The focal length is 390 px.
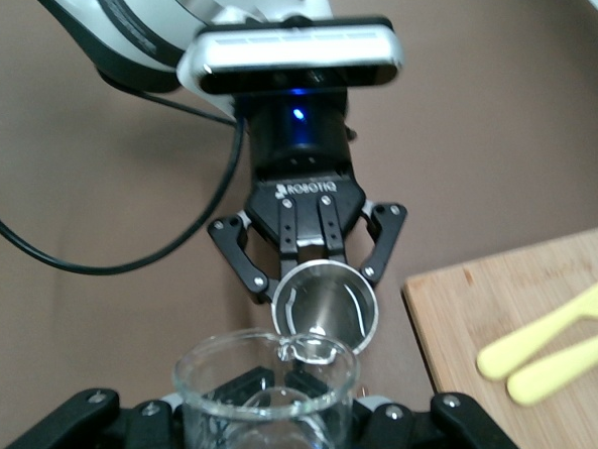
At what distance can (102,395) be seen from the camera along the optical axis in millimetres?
107

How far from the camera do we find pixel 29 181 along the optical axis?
17.44 inches

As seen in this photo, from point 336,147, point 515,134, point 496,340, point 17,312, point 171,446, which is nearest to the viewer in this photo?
point 171,446

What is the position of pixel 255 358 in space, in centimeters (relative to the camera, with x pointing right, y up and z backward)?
(-1.6, -5.1, -14.7)

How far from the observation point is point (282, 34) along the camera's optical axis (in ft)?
0.631

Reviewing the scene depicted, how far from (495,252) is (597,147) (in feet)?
0.542

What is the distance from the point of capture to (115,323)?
0.356 m

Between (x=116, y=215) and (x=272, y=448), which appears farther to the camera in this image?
(x=116, y=215)

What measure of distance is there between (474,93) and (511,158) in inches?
3.65

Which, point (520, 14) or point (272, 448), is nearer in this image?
point (272, 448)

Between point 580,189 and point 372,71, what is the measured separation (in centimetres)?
29.0

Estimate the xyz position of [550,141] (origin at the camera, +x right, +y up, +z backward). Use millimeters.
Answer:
(257, 85, -391)

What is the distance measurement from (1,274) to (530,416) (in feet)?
1.594

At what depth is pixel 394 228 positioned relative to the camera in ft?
0.736

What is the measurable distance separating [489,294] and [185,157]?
33.2 cm

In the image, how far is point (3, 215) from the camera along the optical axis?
426 mm

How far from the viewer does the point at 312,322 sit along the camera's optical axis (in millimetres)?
194

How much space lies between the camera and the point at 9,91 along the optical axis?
0.514 metres

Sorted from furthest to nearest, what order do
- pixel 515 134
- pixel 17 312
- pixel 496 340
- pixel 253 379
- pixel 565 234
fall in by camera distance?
1. pixel 515 134
2. pixel 17 312
3. pixel 565 234
4. pixel 496 340
5. pixel 253 379

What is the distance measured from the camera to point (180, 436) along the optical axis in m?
0.101

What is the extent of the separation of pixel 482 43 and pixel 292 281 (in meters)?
0.424

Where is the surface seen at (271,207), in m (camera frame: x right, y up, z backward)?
(-0.015, 0.010, -0.222)

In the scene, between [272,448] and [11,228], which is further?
[11,228]
